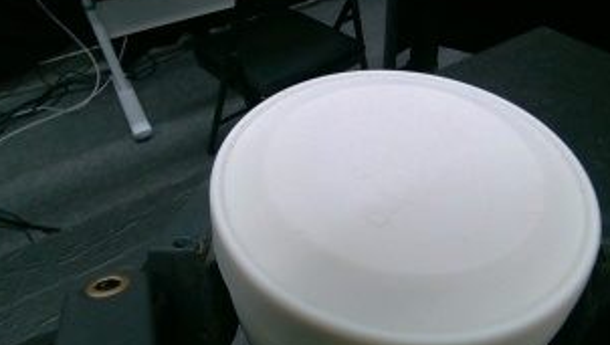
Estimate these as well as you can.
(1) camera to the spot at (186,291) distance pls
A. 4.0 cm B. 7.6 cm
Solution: B
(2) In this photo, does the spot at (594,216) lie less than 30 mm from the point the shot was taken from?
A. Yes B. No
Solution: B
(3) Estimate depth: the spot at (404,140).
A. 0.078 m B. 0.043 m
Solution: A
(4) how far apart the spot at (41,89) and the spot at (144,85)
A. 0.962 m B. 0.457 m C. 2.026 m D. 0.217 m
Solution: B
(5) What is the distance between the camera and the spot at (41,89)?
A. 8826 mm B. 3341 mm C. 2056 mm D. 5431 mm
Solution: C
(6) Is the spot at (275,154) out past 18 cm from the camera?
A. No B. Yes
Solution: A
